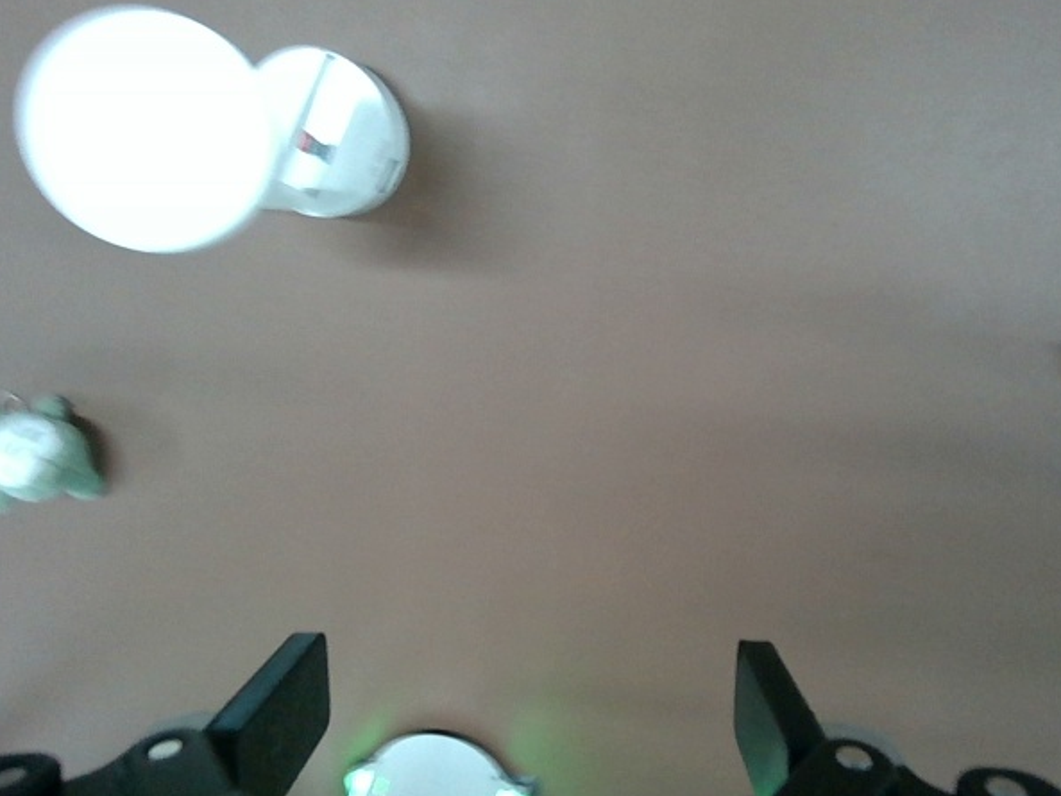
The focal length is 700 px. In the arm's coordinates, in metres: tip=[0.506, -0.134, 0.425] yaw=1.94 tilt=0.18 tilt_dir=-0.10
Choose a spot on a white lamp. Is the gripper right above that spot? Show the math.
White lamp: at (160, 140)
Spot straight below the gripper: (606, 362)
Error right in the image ≈ -0.207 m
Error up in the image ≈ 0.153 m
Image right, in the arm's axes = (cos(yaw), sin(yaw)) = (cos(1.94), sin(1.94)) = (-0.361, 0.933)
Image up, in the arm's axes = (-sin(yaw), cos(yaw)) = (-0.933, -0.361)
Move = error right × image right + error up × image up = -0.207 × (-0.361, 0.933) + 0.153 × (-0.933, -0.361) = (-0.068, -0.248) m
New position = tip + move = (0.506, -0.134) + (-0.068, -0.248) = (0.438, -0.382) m
Length of the move = √((-0.068)² + (-0.248)²) = 0.257 m
Lined up (within 0.02 m)? 0.257 ≥ 0.02, so no
